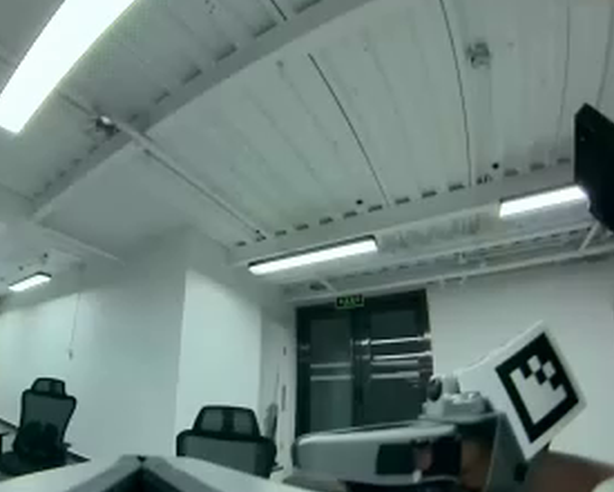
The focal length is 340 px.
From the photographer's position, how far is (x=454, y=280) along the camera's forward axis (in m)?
4.727

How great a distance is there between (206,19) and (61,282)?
13.866 feet

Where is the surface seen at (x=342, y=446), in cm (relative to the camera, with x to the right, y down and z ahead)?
(3.3, 13.1, 21.8)

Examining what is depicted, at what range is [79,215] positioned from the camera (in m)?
2.846

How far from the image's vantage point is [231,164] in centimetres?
257.9

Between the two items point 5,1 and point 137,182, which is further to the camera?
point 137,182

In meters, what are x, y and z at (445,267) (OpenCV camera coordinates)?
(1.746, 0.234, 4.576)

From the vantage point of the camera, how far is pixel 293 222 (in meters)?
3.482

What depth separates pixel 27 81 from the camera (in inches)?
43.78

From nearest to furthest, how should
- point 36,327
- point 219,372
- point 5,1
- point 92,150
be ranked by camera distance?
point 5,1 < point 92,150 < point 219,372 < point 36,327

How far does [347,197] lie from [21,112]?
101.54 inches

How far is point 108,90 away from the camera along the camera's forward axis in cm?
172.1

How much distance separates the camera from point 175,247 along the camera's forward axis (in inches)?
127.81

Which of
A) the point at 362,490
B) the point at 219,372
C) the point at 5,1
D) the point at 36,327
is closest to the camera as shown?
the point at 362,490

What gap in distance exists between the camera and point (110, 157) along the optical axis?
1975 mm

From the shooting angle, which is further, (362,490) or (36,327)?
(36,327)

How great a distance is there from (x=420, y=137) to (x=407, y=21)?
93.2 centimetres

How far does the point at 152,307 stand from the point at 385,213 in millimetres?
2384

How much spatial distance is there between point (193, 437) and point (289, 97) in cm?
202.5

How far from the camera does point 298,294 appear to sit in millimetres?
5116

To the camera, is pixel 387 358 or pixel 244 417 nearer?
pixel 244 417

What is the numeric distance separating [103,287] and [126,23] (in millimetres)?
3072

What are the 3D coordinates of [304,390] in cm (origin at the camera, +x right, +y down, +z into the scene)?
(7.0, 207.4, 488.3)
